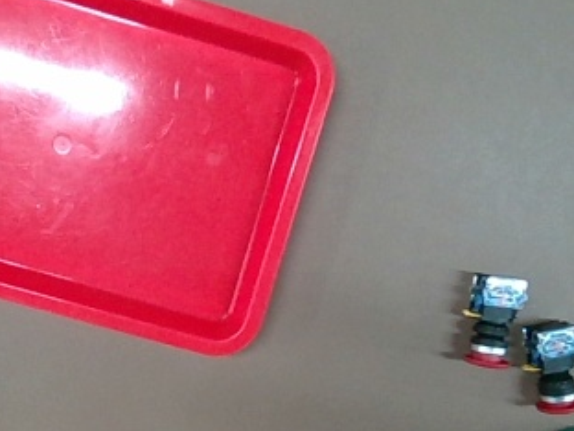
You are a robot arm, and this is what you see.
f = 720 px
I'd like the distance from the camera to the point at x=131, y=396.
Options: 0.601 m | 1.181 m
0.601 m

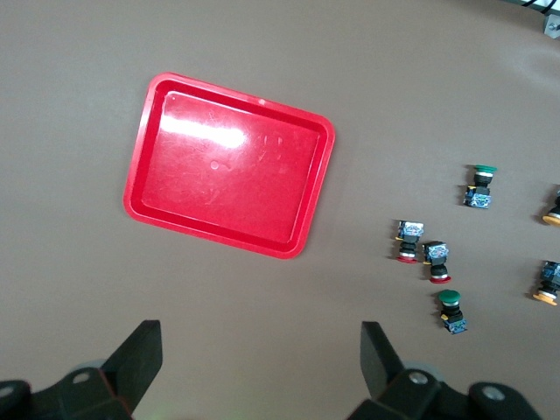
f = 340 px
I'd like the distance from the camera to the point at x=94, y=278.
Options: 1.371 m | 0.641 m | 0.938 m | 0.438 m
0.641 m

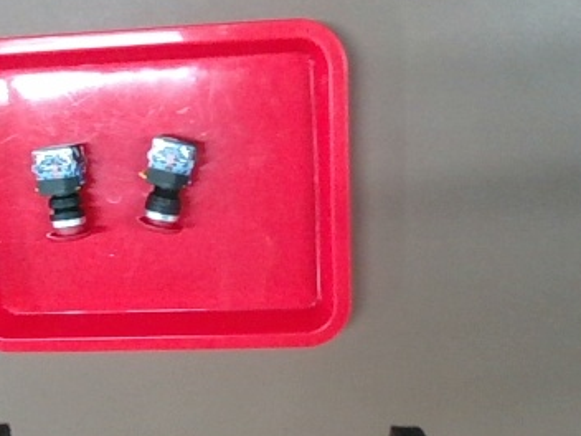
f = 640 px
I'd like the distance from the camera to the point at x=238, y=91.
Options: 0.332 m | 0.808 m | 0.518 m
0.518 m

